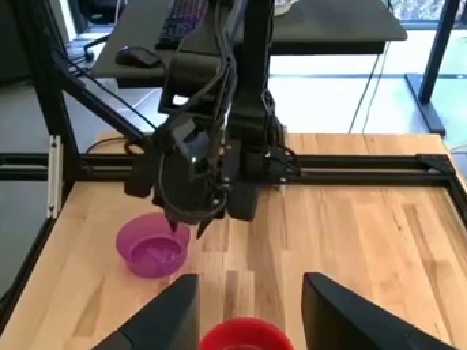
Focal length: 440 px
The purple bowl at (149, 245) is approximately 11.7 cm in width.
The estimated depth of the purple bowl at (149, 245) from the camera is 75.3 cm.
